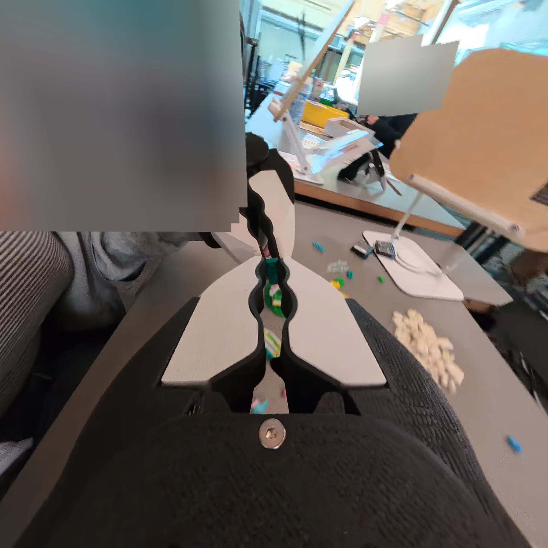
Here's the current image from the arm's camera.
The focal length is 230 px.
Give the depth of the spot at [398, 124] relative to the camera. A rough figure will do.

158 centimeters or so.

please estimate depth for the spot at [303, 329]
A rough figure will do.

About 8 centimeters.

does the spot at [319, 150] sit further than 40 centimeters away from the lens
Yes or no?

yes

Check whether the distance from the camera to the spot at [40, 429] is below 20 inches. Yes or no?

yes

